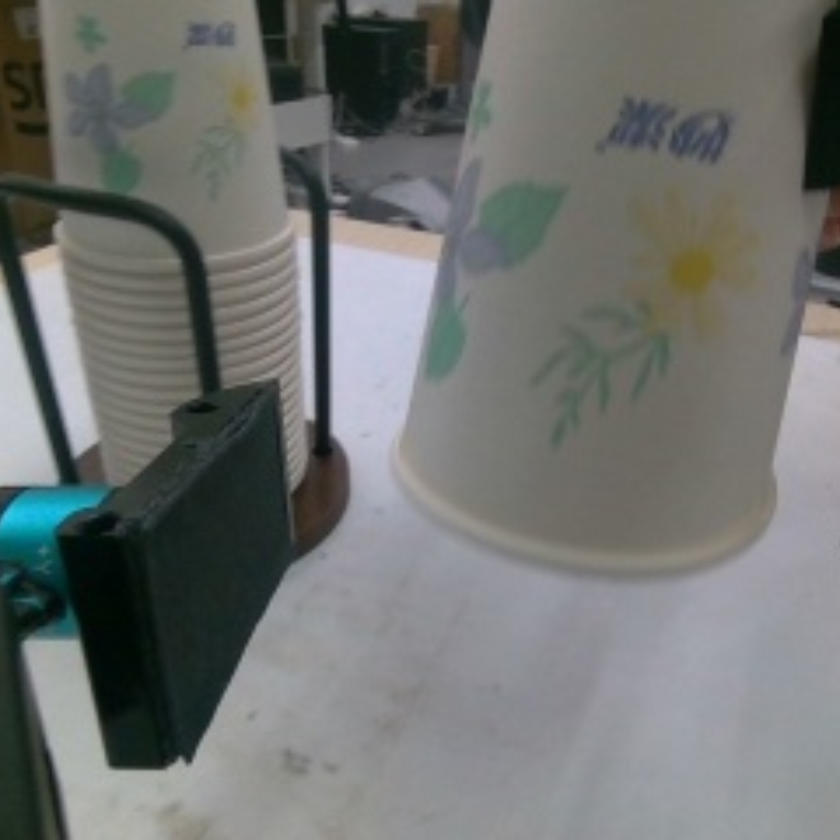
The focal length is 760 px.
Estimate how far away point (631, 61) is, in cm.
8.9
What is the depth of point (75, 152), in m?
0.21
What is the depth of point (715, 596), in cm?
27.4
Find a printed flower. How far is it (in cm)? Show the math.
Position in the image: (694, 264)
Endpoints: (693, 211), (693, 330)
Span in the image = 330 - 211 = 119 px
Physical span ~ 1.5 cm
Distance = focal length * physical span / span in the image = 760 * 1.5 / 119 = 9.6 cm
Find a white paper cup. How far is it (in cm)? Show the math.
Position in the image: (586, 449)
Endpoints: (445, 241), (801, 301)
Span in the image = sqrt((801 - 445)**2 + (301 - 241)**2) = 361 px
Physical span ~ 5.1 cm
Distance = focal length * physical span / span in the image = 760 * 5.1 / 361 = 10.7 cm
